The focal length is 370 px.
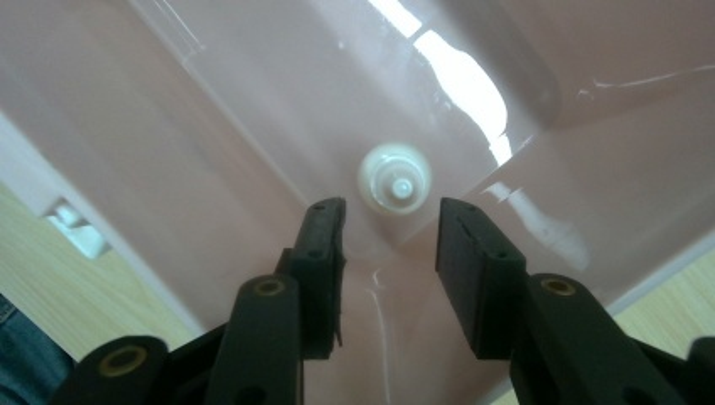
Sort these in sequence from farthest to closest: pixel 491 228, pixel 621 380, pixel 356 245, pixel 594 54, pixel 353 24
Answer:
pixel 356 245, pixel 353 24, pixel 594 54, pixel 491 228, pixel 621 380

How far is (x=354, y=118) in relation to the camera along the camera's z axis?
194mm

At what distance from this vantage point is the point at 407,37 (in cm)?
18.5

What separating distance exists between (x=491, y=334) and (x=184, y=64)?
194mm

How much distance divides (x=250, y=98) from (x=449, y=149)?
0.11 m

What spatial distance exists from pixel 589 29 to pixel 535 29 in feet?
0.09

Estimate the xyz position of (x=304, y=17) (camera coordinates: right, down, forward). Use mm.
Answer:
(-27, -94, 185)

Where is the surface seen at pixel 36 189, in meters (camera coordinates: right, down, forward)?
(-0.072, -0.003, 0.081)

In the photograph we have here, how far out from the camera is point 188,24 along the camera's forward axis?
0.19 meters

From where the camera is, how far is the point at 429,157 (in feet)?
0.64

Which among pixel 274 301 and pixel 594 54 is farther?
pixel 594 54

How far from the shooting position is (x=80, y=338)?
0.23 m

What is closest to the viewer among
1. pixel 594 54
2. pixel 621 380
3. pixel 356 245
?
pixel 621 380

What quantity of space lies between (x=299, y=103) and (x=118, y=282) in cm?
15.6

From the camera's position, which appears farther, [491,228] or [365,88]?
[365,88]

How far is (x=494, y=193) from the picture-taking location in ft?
0.60

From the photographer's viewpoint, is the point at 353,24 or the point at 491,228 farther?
the point at 353,24

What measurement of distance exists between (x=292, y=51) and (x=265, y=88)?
2.4cm

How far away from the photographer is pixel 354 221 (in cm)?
20.4

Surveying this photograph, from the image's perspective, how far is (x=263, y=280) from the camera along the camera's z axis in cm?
7.1

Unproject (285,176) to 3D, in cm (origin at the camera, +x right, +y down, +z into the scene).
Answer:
(-3.9, -1.4, 20.0)

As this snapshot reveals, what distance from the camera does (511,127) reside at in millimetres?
192

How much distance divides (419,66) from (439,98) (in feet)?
0.06
